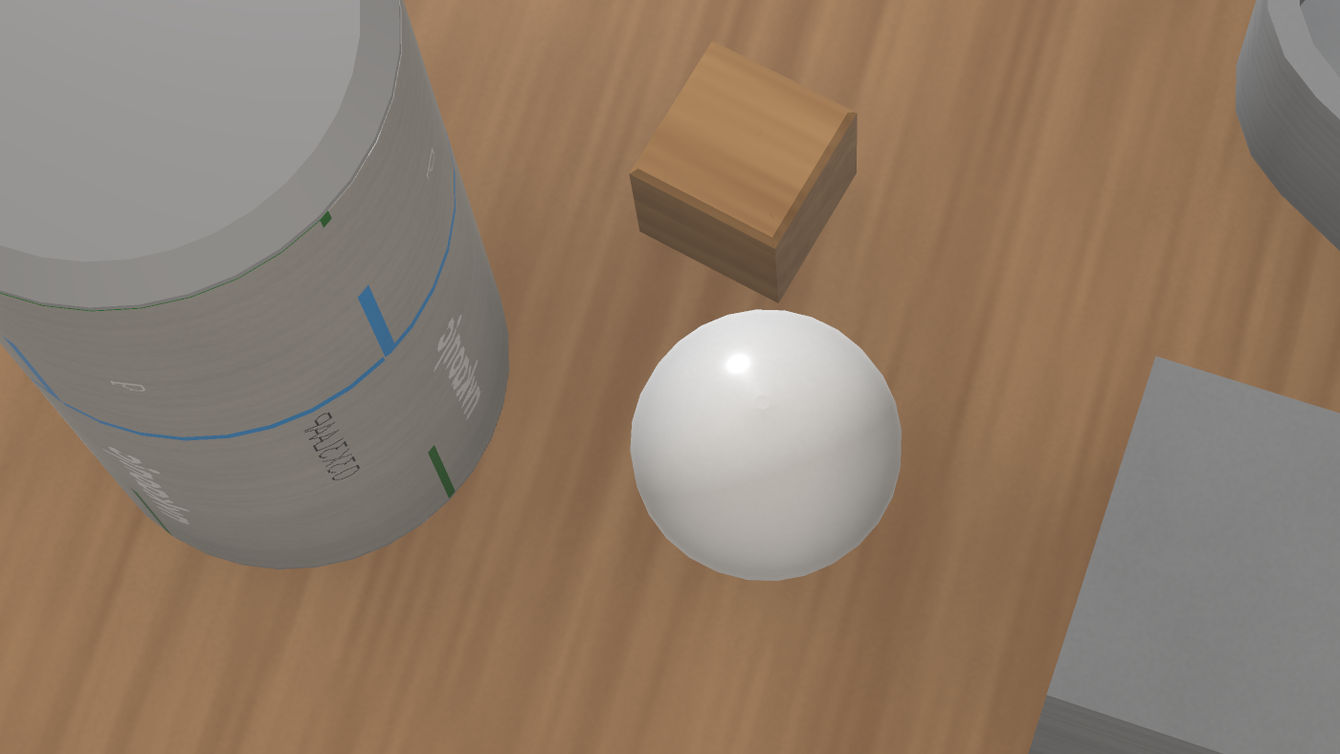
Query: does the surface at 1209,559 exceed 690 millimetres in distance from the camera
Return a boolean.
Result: false
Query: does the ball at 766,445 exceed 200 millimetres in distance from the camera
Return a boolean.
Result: true
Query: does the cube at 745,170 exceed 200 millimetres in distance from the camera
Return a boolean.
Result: true
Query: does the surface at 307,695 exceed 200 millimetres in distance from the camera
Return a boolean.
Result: true
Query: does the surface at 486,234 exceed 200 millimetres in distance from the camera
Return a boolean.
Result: true
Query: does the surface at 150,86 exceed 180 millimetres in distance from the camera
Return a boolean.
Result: true
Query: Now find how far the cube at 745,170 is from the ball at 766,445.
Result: 50 millimetres
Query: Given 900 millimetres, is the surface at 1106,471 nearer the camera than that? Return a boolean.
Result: true
